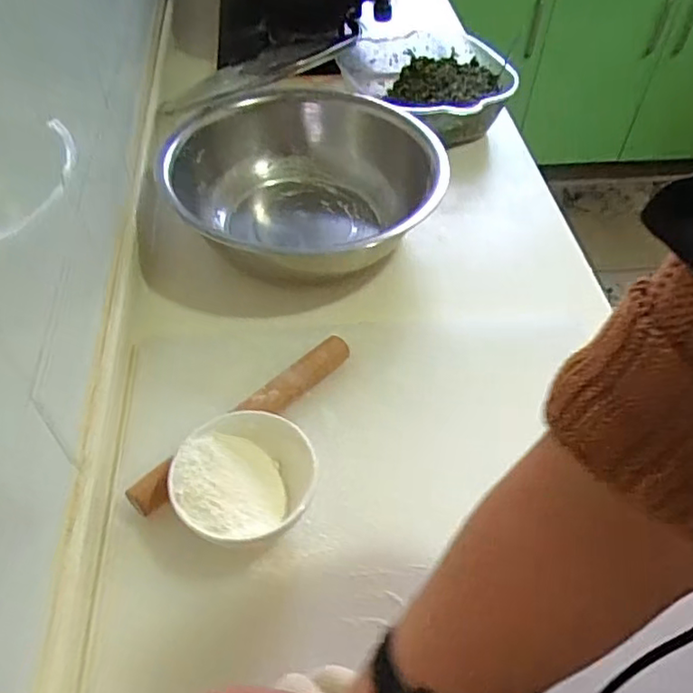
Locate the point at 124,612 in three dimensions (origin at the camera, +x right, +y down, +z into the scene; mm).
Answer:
(-164, 197, 462)

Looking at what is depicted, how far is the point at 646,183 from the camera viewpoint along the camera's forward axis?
2128 mm

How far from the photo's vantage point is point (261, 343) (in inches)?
25.09

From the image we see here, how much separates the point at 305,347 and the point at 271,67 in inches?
17.26

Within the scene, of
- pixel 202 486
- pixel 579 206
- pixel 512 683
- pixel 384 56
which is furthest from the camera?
pixel 579 206

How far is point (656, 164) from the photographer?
6.997 ft

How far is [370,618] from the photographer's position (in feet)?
1.550

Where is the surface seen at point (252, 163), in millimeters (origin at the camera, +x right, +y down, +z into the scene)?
(-125, -244, 833)

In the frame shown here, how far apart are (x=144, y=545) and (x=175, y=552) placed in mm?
26

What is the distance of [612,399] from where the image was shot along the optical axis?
0.836 ft

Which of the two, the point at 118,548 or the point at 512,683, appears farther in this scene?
the point at 118,548

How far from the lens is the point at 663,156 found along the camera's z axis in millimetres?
2121

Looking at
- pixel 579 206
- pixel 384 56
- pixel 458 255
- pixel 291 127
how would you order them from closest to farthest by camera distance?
1. pixel 458 255
2. pixel 291 127
3. pixel 384 56
4. pixel 579 206

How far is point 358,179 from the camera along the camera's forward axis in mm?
836

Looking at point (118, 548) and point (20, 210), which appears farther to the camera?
point (20, 210)

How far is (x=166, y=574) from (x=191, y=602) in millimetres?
30

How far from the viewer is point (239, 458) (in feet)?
1.684

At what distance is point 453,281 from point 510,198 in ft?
0.680

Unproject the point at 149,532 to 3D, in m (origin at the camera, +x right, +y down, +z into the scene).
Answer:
(-0.159, 0.150, 0.505)

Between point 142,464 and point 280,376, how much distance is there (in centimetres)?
14.4

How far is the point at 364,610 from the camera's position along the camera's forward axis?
47.6cm

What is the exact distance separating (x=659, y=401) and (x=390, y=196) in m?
0.616

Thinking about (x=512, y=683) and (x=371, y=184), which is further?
(x=371, y=184)
